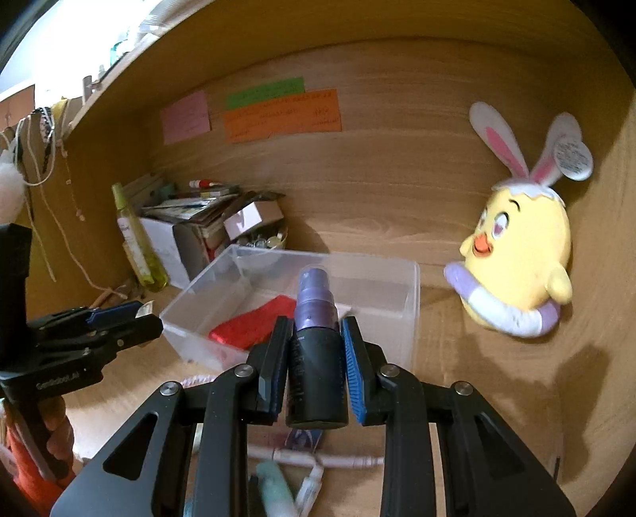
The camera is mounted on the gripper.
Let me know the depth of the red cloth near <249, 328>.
27.4 centimetres.

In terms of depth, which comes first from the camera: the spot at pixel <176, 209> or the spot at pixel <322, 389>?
The spot at pixel <322, 389>.

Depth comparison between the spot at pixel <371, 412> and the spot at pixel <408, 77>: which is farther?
The spot at pixel <408, 77>.

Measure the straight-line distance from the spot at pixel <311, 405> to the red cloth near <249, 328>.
21.0 centimetres.

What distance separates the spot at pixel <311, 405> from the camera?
7.9 centimetres.

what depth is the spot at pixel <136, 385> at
23.2 centimetres.

